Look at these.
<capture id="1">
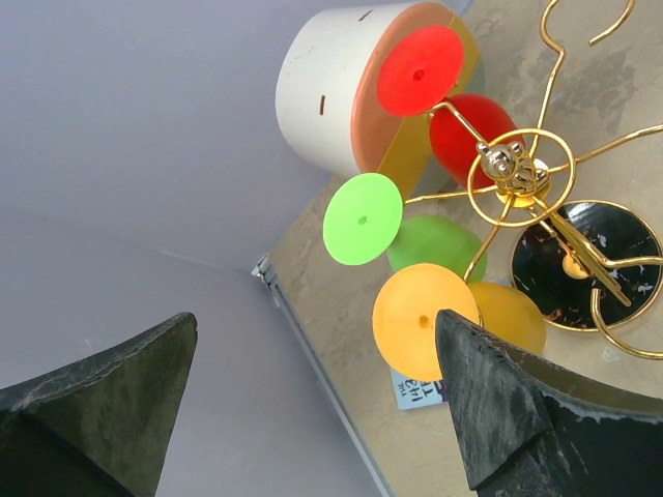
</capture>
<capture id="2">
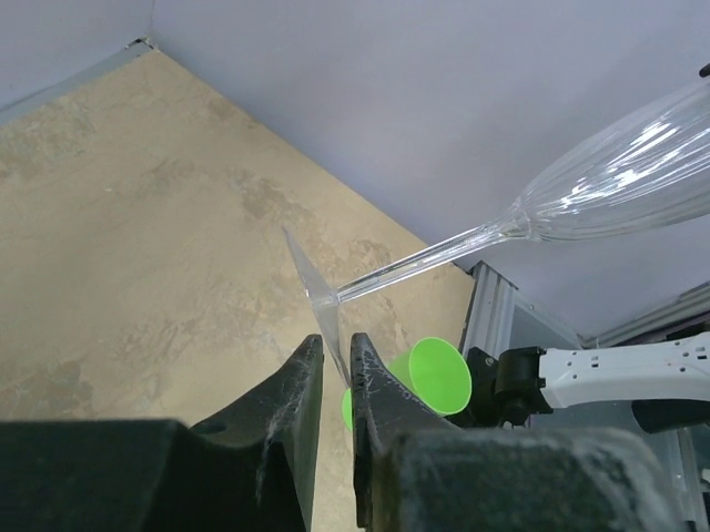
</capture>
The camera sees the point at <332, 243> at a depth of 71 centimeters.
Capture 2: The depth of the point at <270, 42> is 69 centimeters.
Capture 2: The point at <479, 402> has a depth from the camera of 62 centimeters.
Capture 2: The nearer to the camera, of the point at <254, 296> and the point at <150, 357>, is the point at <150, 357>.
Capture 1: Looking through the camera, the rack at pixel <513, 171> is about 23 centimeters away.
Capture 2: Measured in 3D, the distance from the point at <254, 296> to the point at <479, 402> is 35 centimeters.
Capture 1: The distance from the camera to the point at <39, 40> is 47 centimeters.
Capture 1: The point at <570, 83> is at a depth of 54 centimeters.
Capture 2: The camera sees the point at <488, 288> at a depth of 83 centimeters.
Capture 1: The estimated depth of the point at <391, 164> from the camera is 50 centimeters.
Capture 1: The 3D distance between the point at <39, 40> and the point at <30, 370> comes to 38 centimeters.
